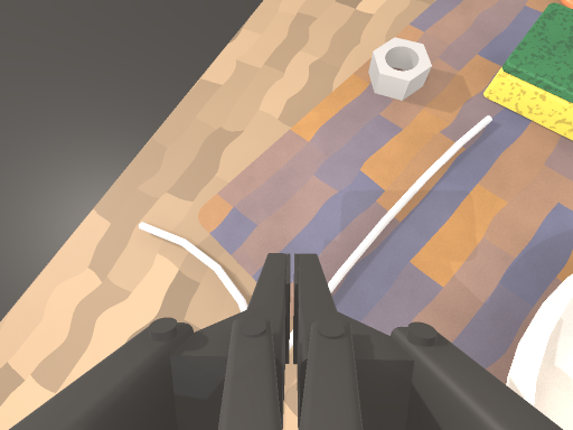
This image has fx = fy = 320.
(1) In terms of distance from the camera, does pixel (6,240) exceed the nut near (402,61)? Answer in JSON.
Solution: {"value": true}
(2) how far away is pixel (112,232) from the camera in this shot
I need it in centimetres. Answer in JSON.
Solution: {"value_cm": 18.9}
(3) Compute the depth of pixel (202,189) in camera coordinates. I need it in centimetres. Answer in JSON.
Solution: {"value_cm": 19.5}
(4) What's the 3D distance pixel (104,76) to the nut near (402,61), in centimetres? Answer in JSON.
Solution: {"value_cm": 118.0}
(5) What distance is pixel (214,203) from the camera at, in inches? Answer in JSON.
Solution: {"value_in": 7.4}
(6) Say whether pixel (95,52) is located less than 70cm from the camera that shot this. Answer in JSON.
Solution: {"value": false}
